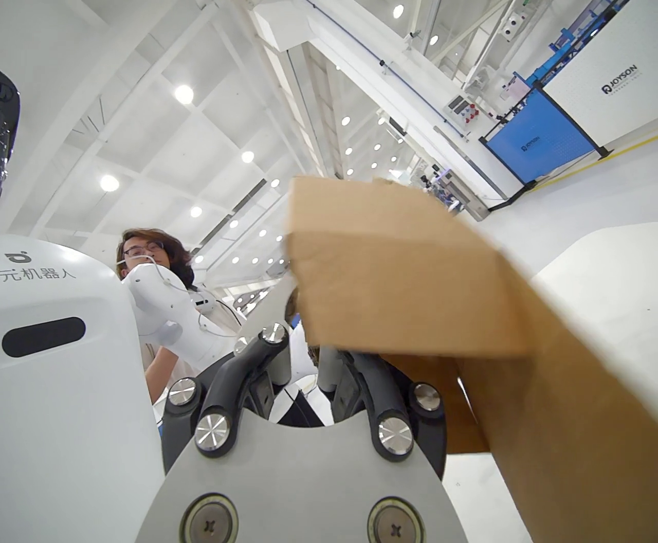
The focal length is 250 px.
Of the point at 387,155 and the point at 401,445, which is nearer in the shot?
the point at 401,445

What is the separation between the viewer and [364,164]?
17.788ft

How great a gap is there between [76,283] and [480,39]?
18.922ft

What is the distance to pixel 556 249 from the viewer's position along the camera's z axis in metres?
1.76

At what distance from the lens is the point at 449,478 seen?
288mm

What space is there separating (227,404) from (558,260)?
684mm

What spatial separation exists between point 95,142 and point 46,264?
267.9 centimetres

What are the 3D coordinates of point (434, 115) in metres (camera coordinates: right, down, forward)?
(1.410, -1.735, 2.712)

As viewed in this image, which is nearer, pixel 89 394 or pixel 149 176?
pixel 89 394

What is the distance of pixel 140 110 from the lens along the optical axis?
2285 mm

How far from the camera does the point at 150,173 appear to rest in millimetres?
2885

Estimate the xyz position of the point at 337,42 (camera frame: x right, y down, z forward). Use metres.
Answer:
(0.256, -2.210, 2.312)

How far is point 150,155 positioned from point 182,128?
464mm

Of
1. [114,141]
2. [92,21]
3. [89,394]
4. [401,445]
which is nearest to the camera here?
[401,445]

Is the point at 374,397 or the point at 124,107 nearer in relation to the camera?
the point at 374,397

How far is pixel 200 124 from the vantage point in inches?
111.32

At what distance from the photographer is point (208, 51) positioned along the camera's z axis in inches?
89.48

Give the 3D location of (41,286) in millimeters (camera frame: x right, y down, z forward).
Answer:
(-250, 19, 218)

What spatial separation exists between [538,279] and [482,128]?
349.3cm

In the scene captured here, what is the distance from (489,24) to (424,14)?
3.968 feet

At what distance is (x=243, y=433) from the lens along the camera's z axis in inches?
2.42

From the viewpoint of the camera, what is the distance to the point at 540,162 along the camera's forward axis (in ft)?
8.90

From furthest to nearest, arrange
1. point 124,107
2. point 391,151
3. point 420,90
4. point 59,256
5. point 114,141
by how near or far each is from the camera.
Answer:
point 391,151, point 420,90, point 114,141, point 124,107, point 59,256
